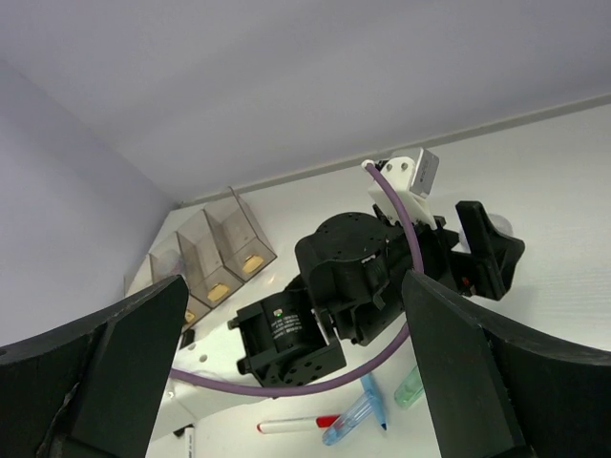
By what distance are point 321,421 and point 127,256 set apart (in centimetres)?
68.9

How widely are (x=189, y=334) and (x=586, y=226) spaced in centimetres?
62.4

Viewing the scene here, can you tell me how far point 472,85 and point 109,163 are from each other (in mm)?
823

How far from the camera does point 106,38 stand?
68.2cm

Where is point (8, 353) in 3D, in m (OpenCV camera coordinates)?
(-0.060, 0.024, 0.074)

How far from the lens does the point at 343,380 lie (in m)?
0.29

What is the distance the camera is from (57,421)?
7.3 cm

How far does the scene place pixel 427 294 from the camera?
0.397 feet

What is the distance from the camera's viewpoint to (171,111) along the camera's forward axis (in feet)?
2.61

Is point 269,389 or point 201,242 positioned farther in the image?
point 201,242

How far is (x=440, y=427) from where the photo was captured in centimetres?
10.9

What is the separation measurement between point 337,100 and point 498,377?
662 millimetres

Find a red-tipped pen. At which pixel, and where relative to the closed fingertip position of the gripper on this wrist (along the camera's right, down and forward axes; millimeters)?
(296, 423), offset (-9, 224, 327)

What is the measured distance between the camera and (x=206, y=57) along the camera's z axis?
0.67 meters

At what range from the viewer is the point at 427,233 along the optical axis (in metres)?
0.33

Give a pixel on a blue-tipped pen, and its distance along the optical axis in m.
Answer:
[374,403], 0.428 m

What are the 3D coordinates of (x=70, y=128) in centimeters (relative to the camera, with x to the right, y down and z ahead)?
(-54.6, -23.9, 85.8)

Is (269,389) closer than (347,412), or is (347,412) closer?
(269,389)

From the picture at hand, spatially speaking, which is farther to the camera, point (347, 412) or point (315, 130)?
point (315, 130)
